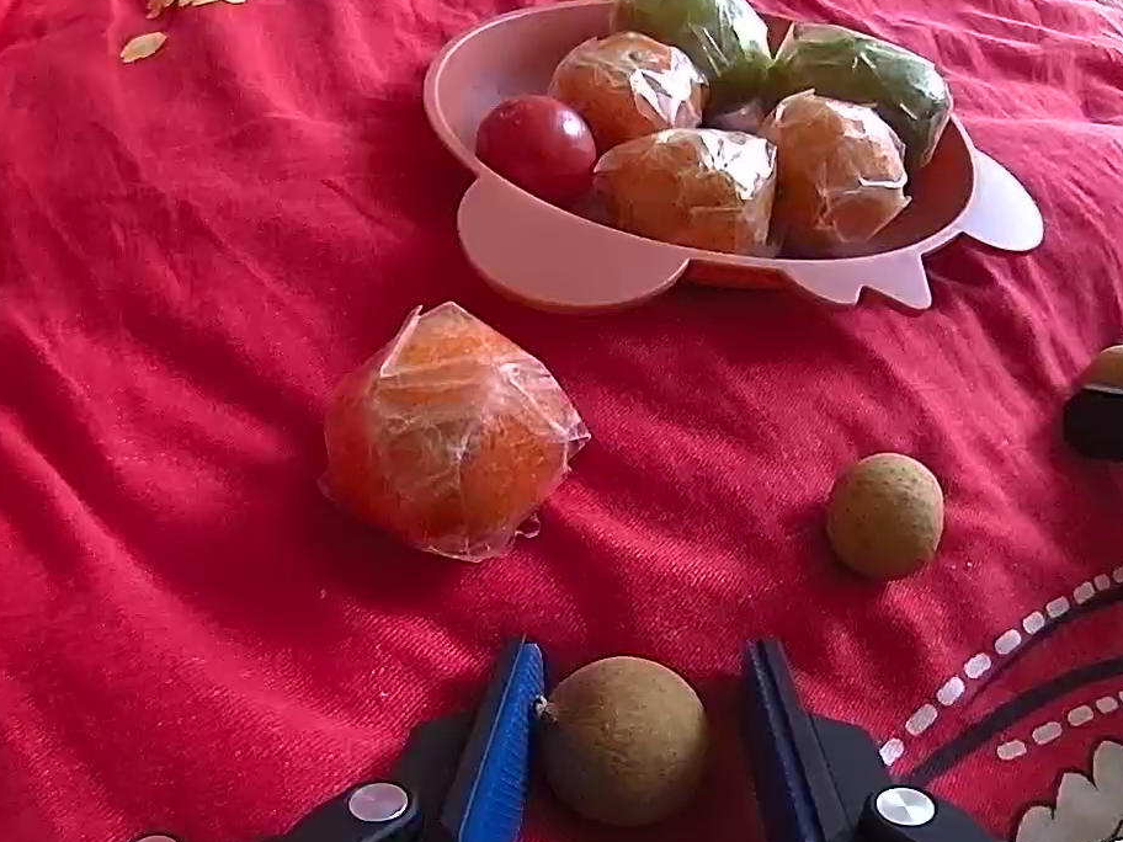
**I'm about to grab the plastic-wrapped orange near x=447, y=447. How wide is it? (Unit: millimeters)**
36mm

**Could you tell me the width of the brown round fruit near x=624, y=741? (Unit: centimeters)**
2.5cm

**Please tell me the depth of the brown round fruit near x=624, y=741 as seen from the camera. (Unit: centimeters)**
10.2cm

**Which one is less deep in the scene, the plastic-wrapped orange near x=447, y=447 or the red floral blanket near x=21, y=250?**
The plastic-wrapped orange

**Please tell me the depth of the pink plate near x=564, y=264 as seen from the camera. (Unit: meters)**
0.141m

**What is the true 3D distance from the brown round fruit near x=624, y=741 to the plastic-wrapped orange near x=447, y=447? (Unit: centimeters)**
4.9cm

